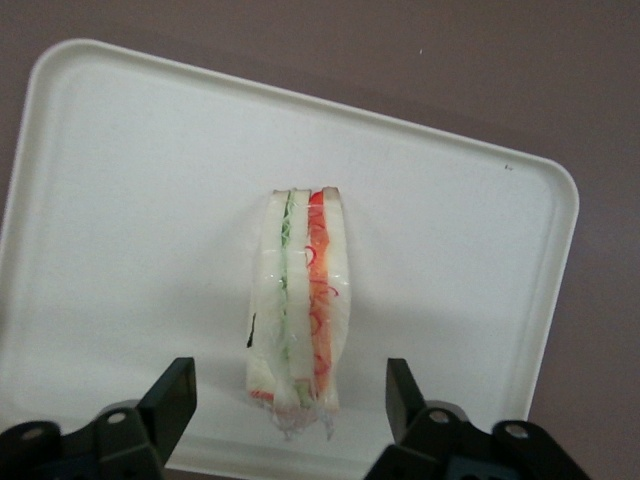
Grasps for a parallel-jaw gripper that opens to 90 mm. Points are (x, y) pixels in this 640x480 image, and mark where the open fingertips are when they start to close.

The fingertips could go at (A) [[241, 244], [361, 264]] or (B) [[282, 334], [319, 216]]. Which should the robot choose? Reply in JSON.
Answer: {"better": "A", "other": "too_narrow"}

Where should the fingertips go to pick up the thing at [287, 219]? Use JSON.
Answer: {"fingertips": [[238, 298], [361, 303]]}

